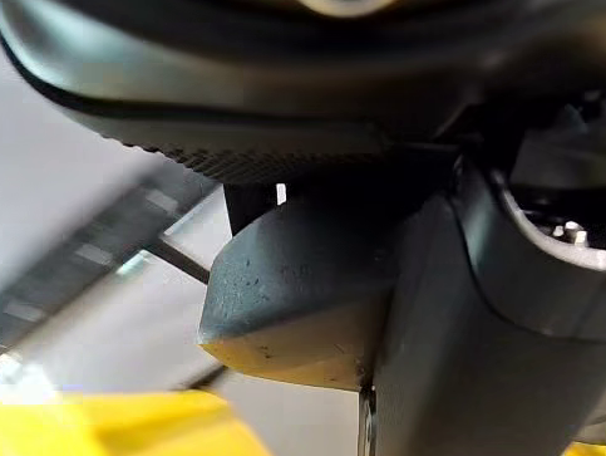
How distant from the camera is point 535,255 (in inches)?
1.75

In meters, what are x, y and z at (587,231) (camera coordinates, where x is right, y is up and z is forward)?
(0.042, 0.000, 0.053)

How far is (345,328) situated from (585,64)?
5.9 cm

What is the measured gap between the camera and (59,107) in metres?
0.062

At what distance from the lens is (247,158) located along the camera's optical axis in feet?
0.233

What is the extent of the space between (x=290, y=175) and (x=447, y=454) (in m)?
0.062

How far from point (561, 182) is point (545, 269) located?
14 millimetres

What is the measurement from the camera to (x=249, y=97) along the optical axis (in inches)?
2.03

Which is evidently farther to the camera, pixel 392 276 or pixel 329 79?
pixel 392 276

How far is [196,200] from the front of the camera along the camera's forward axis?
1.017ft

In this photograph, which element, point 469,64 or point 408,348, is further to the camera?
point 408,348

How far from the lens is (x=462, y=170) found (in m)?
0.055

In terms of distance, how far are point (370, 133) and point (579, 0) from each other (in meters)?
0.026

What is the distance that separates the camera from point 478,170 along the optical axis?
0.051 meters

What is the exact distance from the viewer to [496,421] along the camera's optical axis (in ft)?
0.189

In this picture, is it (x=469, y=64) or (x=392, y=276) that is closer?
(x=469, y=64)

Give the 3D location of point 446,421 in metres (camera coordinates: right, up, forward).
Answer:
(0.024, -0.033, 0.061)

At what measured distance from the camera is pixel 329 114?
0.171ft

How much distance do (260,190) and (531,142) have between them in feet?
0.248

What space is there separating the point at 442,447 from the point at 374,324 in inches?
1.01

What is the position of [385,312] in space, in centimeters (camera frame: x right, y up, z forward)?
(1.6, -1.7, 7.4)
